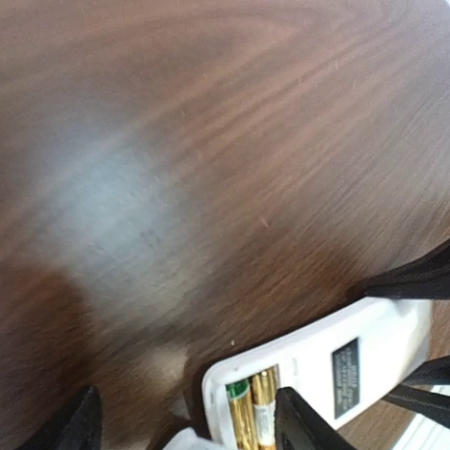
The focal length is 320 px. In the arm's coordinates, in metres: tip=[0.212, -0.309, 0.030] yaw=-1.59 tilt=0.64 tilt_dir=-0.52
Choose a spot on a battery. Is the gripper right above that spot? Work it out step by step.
Battery: pixel (238, 392)
Spot straight below the gripper: (168, 384)
Error right in the image ~ 0.023 m
Error up in the image ~ -0.002 m
Image right, in the arm's axes = (cos(yaw), sin(yaw)) = (cos(-1.59), sin(-1.59)) = (-0.019, -1.000)
Image up, in the arm's axes = (-sin(yaw), cos(yaw)) = (1.000, -0.019)
Move = error right * image right + error up * image up = 0.023 * (-0.019, -1.000) + (-0.002) * (1.000, -0.019) = (-0.002, -0.023) m
New position = tip + move = (0.212, -0.309) + (-0.002, -0.023) = (0.210, -0.332) m
Length of the move = sqrt((-0.002)**2 + (-0.023)**2) = 0.023 m
Lined up (within 0.02 m)? 0.023 >= 0.02, so no
